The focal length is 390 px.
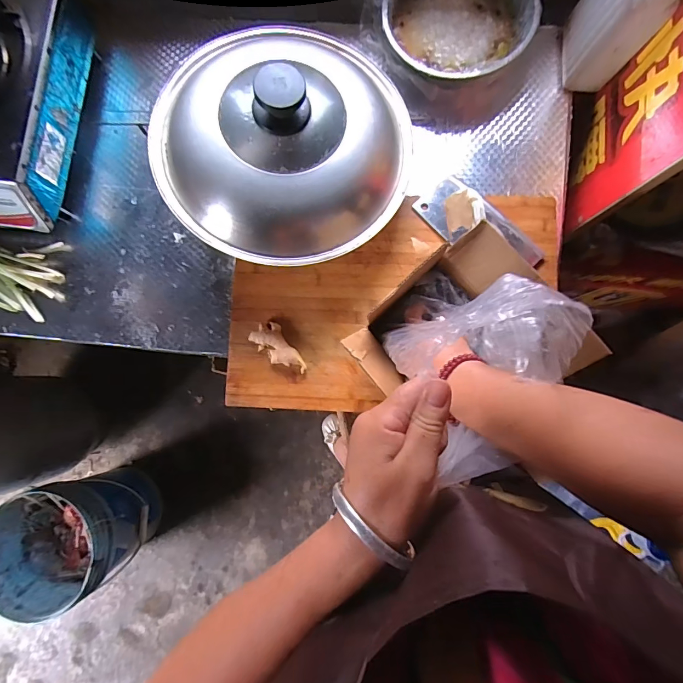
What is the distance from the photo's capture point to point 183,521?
49.90 inches

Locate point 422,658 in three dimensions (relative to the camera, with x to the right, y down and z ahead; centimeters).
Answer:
(3.9, 15.4, 19.0)

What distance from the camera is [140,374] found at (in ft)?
4.228

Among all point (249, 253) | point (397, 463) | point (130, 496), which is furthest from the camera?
point (130, 496)

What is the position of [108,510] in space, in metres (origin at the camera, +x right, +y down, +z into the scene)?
(-0.582, 0.423, 0.980)

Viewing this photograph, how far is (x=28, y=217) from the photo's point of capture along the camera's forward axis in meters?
0.594

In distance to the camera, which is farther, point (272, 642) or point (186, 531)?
point (186, 531)

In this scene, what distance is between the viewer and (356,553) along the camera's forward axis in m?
0.236

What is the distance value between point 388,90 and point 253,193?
252 millimetres

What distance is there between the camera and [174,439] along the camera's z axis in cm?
129.6

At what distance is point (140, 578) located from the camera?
4.038 feet

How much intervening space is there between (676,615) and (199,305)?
599 millimetres

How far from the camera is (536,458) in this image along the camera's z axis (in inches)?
12.14

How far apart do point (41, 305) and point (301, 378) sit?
0.443 m

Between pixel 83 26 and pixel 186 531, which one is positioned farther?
pixel 186 531

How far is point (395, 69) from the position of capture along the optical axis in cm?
59.8

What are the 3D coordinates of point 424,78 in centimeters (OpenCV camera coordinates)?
(12.4, -39.5, 58.7)

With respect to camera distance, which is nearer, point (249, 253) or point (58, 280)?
point (249, 253)

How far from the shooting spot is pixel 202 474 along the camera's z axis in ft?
4.236

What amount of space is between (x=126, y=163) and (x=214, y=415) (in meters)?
0.854

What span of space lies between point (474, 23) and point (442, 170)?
0.218 meters

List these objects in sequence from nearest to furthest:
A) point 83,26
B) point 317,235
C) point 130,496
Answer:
point 317,235, point 83,26, point 130,496

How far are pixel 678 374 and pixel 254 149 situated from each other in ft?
4.001
